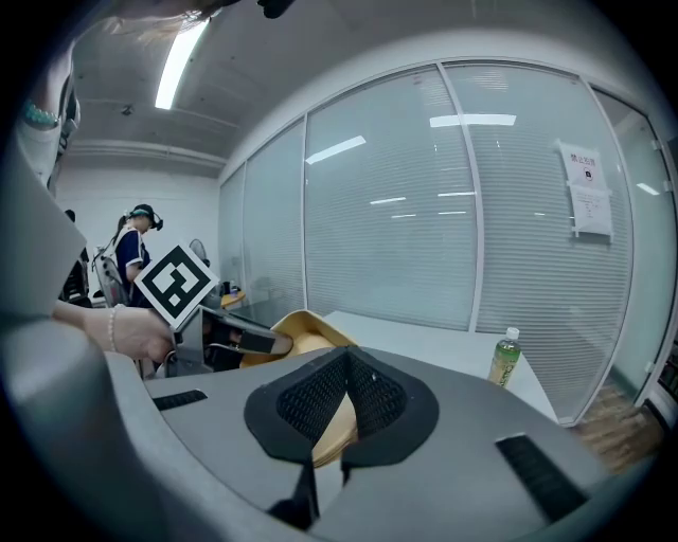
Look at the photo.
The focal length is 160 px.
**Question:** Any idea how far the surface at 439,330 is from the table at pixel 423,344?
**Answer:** 16.9 cm

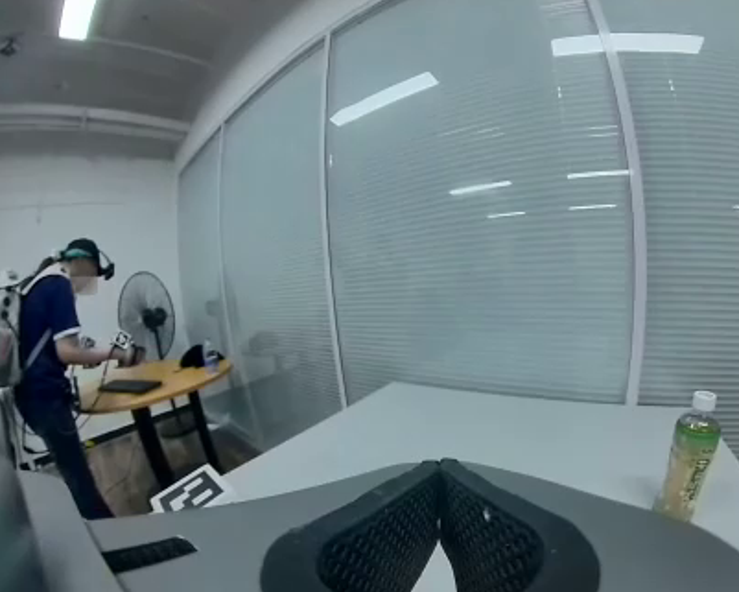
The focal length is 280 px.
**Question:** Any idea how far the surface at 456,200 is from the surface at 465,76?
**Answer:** 43.4 cm

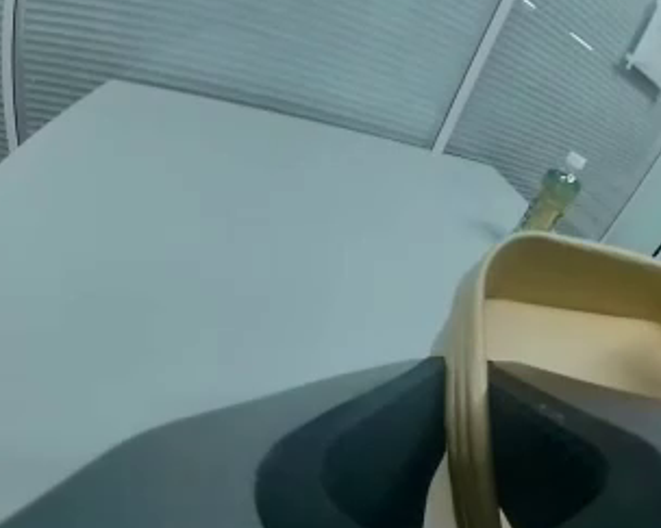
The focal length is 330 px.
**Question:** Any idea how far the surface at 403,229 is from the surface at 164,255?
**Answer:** 32.8 cm

